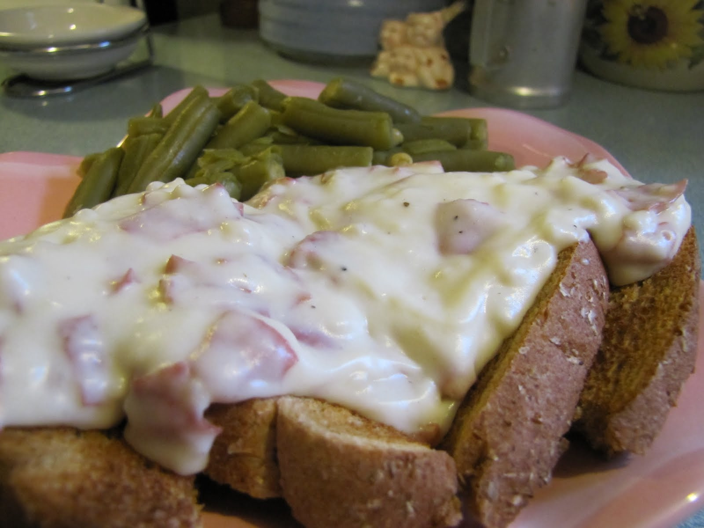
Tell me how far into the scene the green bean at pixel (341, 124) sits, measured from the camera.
27.2 cm
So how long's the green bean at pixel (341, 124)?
3.8 cm
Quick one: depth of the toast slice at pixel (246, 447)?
18.0 cm
